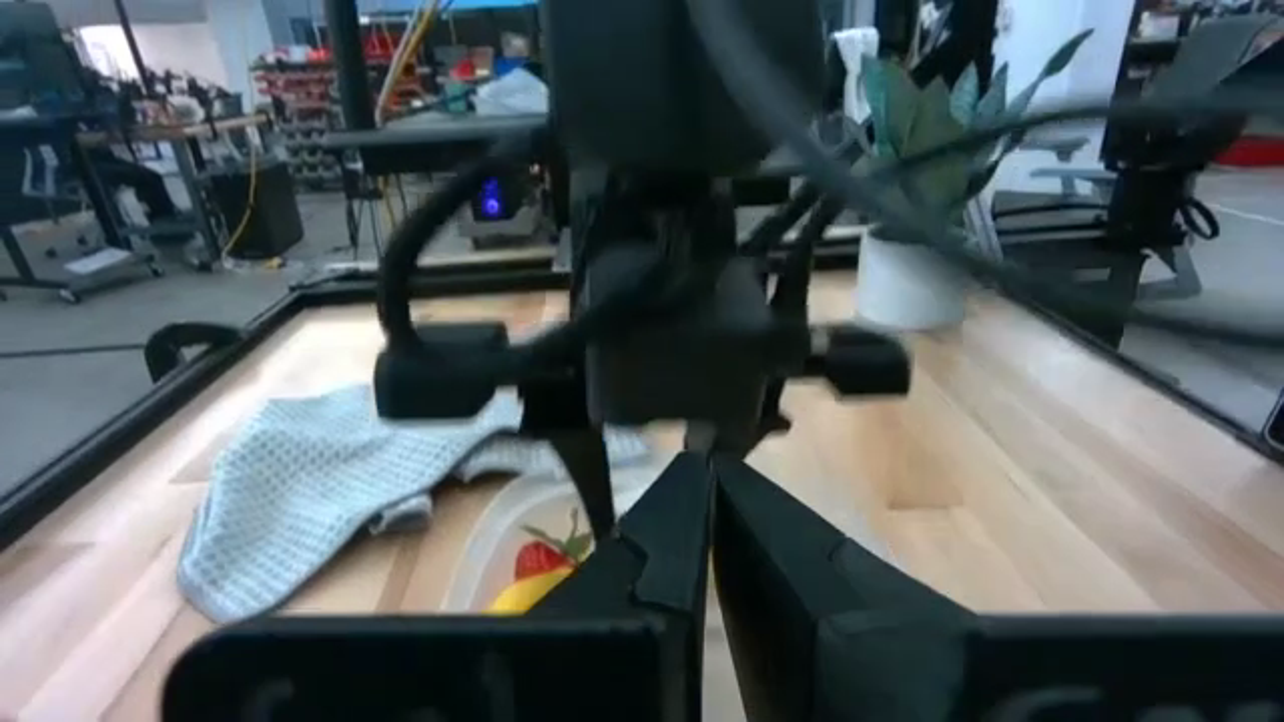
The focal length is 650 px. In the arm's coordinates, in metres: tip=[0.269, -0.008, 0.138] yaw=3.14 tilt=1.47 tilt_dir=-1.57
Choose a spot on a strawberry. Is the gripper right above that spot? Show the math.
Strawberry: at (546, 554)
Where the gripper would land: below the image
Offset right in the image ≈ -0.063 m
Offset up in the image ≈ 0.132 m
Image right, in the arm's axes = (cos(yaw), sin(yaw)) = (cos(3.14), sin(3.14)) = (-1.000, 0.002)
Image up, in the arm's axes = (-sin(yaw), cos(yaw)) = (-0.002, -1.000)
Move = offset right × image right + offset up × image up = -0.063 × (-1.000, 0.002) + 0.132 × (-0.002, -1.000) = (0.063, -0.132) m
Goal = tip + move = (0.269, -0.008) + (0.063, -0.132) = (0.332, -0.140) m
Length of the move = √(0.063² + (-0.132)²) = 0.146 m
Lined up (within 0.02 m)? 0.146 ≥ 0.02, so no
